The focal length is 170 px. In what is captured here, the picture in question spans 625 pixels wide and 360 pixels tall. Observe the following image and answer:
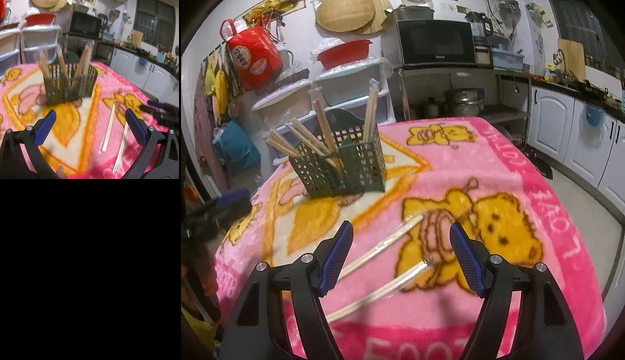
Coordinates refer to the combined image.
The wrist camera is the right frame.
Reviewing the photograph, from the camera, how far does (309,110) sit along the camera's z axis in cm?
70.6

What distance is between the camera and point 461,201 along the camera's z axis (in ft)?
0.883

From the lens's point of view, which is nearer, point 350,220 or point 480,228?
point 480,228

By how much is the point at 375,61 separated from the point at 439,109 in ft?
1.908

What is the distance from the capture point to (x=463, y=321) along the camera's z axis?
0.405 feet

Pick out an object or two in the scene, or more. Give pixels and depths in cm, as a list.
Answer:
- microwave (436, 45): 62.8 cm

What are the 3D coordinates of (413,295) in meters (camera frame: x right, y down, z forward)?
(0.014, 0.129, 0.162)

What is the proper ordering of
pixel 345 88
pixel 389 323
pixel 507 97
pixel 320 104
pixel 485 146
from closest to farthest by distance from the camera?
pixel 389 323 < pixel 320 104 < pixel 485 146 < pixel 345 88 < pixel 507 97

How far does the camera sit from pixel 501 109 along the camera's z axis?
3.903 feet

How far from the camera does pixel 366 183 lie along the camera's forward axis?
1.044 ft

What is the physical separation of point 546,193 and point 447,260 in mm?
235

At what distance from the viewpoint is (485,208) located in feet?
0.809

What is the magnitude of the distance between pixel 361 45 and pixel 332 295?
36.00 inches

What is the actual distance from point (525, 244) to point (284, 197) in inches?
20.17

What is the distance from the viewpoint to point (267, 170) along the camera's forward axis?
99.3 centimetres

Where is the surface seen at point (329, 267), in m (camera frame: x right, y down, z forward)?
(-0.036, 0.043, 0.071)

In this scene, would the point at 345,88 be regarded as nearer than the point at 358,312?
No

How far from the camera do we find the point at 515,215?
0.220 metres
